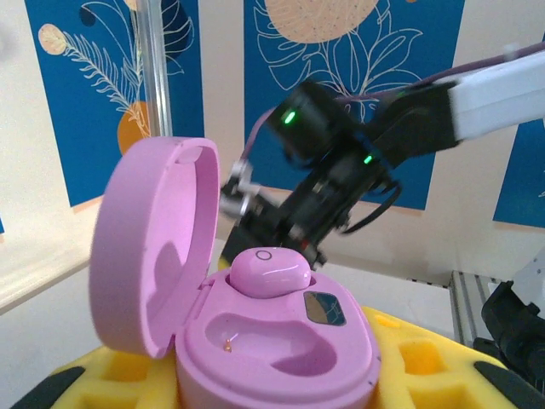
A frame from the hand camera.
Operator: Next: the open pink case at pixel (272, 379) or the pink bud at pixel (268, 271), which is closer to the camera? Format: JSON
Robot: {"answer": "open pink case"}
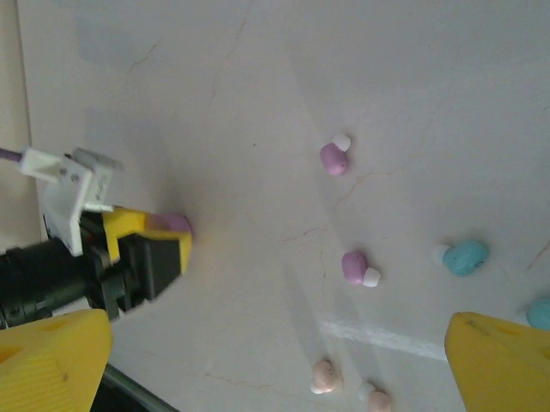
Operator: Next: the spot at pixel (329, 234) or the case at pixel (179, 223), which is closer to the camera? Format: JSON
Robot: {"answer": "spot at pixel (329, 234)"}
